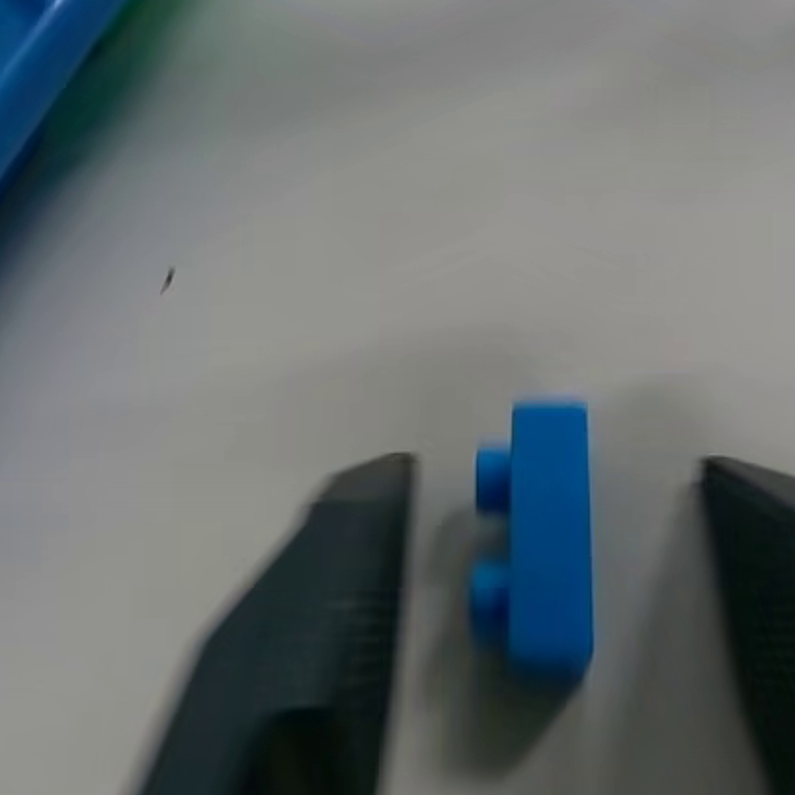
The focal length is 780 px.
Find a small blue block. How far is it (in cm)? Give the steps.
Position in the image: (545, 530)
Opposite edges: (531, 401), (531, 676)
Span in the image = 676 − 401 = 275 px
Physical span ≈ 3.4 cm
Distance = focal length × physical span ÷ span in the image = 780 × 3.4 ÷ 275 = 9.6 cm
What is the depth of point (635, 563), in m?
0.10
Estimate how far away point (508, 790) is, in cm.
9.1
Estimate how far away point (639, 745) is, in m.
0.09
